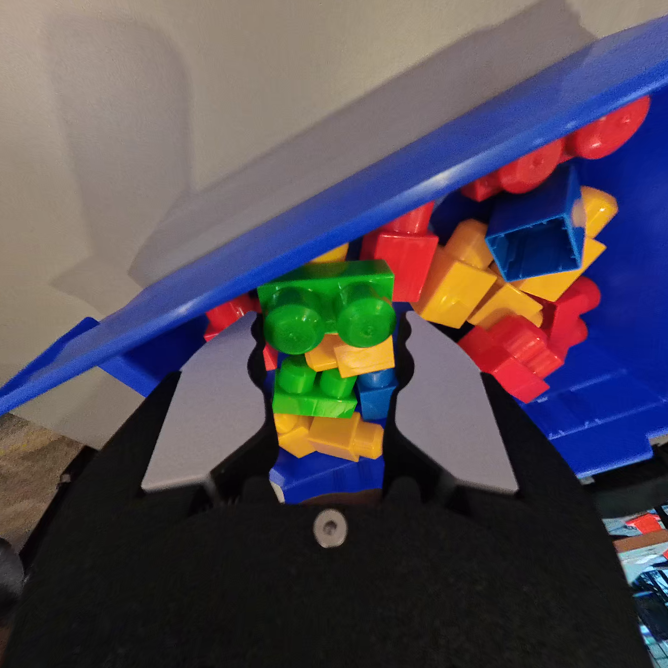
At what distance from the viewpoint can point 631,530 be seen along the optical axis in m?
3.000

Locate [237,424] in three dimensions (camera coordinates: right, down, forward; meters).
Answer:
(-0.025, 0.023, 0.072)

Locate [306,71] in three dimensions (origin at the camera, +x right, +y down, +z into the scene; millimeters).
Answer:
(-12, -114, 122)

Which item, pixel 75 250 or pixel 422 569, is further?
pixel 75 250

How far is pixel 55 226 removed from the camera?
0.147m

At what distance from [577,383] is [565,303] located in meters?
0.072

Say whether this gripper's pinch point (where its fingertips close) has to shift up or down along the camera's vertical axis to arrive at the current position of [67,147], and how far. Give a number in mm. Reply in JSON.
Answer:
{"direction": "up", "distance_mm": 76}

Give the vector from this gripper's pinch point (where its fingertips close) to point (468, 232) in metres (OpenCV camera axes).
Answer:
(0.073, -0.044, 0.006)

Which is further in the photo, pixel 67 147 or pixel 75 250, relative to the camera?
pixel 75 250

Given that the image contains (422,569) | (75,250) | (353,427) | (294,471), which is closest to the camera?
(422,569)

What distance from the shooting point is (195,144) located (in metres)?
0.133

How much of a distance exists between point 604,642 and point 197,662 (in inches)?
2.25

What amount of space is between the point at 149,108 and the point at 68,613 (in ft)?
0.553

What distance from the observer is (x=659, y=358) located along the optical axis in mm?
171

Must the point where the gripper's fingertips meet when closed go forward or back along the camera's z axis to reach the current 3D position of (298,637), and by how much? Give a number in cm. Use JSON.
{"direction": "back", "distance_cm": 10.5}

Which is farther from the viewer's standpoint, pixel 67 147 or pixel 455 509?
pixel 67 147

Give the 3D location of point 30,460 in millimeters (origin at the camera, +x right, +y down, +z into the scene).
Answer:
(-1570, 654, 1449)

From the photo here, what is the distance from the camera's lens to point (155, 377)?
157 millimetres

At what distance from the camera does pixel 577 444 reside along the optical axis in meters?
0.186

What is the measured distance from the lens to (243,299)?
6.28 inches

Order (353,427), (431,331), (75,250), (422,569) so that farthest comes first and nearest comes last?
(353,427) > (75,250) > (431,331) > (422,569)

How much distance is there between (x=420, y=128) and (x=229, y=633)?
0.608ft

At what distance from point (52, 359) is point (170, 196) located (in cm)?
9.3

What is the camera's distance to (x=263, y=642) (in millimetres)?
38

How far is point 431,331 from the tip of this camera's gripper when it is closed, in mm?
52

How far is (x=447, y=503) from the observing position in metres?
0.064

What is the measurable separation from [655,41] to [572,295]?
0.454 feet
